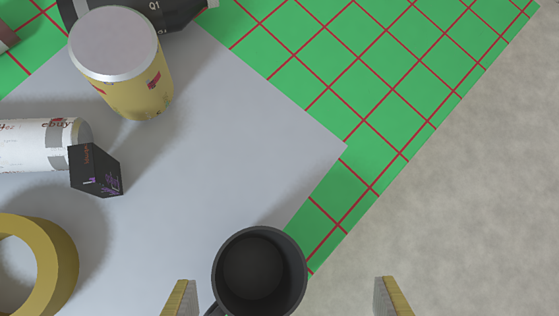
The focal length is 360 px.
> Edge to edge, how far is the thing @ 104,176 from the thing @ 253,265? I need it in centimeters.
11.9 centimetres
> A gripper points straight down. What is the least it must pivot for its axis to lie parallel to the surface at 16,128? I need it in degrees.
66°
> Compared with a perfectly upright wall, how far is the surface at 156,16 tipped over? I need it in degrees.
32°
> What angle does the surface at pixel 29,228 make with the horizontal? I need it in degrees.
0°
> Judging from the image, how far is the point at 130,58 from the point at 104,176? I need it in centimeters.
11.0 centimetres
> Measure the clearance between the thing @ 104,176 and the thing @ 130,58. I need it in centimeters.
4.9 centimetres
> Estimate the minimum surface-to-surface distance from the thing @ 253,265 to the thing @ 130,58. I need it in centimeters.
15.8 centimetres
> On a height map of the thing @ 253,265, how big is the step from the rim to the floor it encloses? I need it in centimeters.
8.3 centimetres
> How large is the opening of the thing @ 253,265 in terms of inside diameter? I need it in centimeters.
7.5 centimetres
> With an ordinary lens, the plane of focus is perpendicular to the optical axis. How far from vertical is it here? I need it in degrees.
75°
